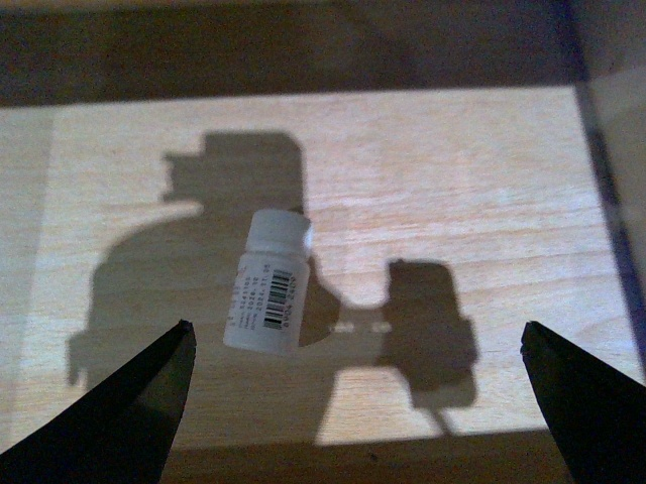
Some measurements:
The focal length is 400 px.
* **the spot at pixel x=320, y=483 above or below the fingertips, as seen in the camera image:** Below.
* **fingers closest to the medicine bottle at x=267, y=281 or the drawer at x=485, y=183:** The medicine bottle.
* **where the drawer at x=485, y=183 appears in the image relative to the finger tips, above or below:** Above.
